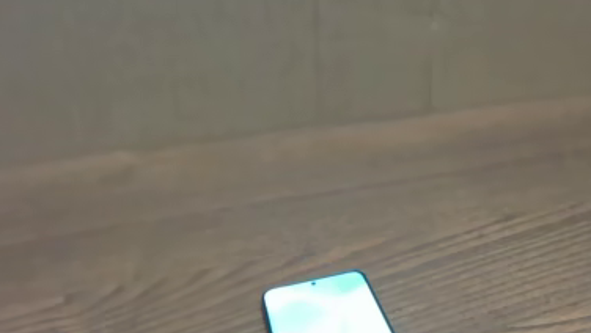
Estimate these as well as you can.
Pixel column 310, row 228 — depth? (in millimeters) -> 438 mm
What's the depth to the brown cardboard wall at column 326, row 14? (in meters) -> 0.582 m
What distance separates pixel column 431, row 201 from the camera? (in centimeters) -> 46.1 cm
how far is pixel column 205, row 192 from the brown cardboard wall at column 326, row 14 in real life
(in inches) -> 9.5 in
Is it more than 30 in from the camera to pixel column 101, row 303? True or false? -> False
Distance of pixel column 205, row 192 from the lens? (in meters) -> 0.509 m
